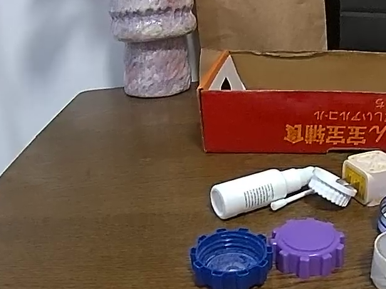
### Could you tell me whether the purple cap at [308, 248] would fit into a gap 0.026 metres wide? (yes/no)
no

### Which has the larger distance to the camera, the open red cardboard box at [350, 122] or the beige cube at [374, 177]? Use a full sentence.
Measured from the camera, the farther of the open red cardboard box at [350, 122] and the beige cube at [374, 177] is the open red cardboard box.

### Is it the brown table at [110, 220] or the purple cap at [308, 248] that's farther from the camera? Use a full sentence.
Of the brown table at [110, 220] and the purple cap at [308, 248], the one sitting further away is the brown table.

